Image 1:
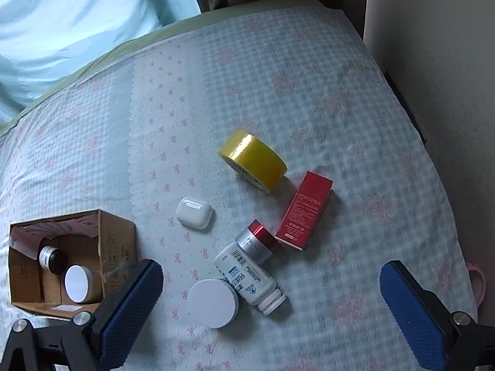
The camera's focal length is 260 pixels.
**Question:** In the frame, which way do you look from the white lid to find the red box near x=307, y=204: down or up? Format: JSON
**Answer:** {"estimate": "up"}

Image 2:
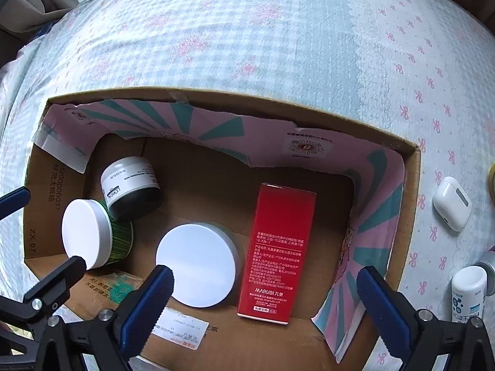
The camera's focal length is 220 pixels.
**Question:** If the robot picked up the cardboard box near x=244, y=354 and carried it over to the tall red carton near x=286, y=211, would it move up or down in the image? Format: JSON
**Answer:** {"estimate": "up"}

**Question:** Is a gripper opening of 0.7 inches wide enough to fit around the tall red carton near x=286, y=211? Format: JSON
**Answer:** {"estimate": false}

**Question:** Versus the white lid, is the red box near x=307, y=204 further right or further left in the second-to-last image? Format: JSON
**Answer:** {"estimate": "right"}

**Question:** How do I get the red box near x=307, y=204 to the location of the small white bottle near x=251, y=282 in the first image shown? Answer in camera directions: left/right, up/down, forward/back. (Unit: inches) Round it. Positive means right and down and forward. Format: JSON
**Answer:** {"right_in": -3, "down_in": 4, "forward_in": -1}

